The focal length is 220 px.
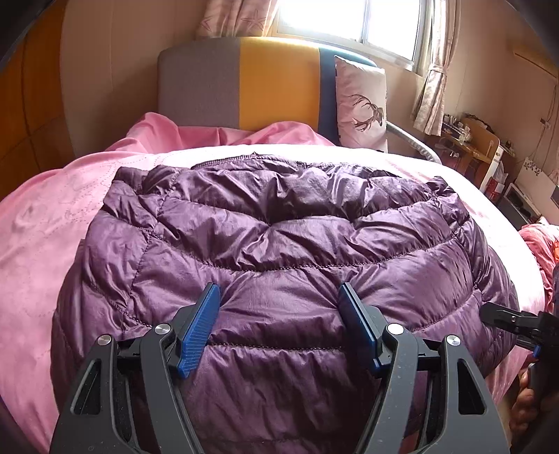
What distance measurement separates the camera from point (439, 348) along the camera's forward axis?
60 mm

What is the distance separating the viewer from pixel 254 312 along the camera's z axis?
0.111m

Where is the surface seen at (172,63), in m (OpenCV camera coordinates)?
(-0.460, -0.735, 0.639)

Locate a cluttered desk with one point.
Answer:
[471, 139]

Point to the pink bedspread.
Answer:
(45, 226)

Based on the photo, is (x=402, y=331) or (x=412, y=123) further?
(x=412, y=123)

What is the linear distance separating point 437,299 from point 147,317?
0.604 ft

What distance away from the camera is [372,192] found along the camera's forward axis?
194 millimetres

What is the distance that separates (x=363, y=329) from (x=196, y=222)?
0.433 feet

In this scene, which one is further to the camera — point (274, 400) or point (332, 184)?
point (332, 184)

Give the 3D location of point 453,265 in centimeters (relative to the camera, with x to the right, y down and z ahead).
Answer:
(14.5, 2.7, 13.4)

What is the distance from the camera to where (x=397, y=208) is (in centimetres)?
18.6

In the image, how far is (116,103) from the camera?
31.08 inches

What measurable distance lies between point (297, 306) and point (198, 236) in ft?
0.275

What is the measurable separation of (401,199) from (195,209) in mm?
196

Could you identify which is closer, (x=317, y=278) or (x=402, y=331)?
(x=402, y=331)

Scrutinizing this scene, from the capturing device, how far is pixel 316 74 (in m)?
0.804

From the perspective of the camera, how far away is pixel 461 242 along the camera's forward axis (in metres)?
0.155

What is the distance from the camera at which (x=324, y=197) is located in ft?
0.594

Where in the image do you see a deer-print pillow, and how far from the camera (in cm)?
(361, 105), 81.6 cm
